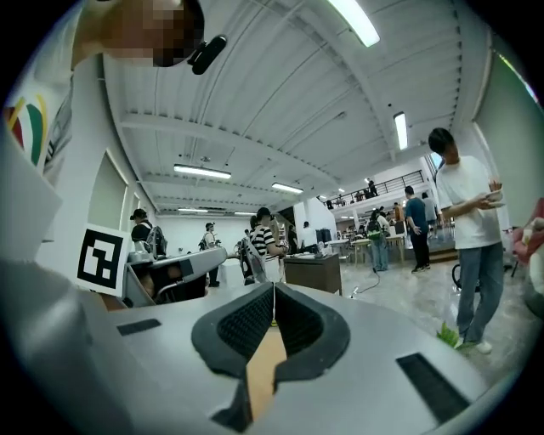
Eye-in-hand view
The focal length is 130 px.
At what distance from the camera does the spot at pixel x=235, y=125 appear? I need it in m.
1.723
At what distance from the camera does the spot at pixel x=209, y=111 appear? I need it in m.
1.385
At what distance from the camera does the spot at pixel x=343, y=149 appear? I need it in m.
2.519
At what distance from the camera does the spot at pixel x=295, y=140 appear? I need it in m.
2.217
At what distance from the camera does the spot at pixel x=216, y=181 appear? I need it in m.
3.468
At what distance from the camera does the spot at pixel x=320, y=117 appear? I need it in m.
1.680
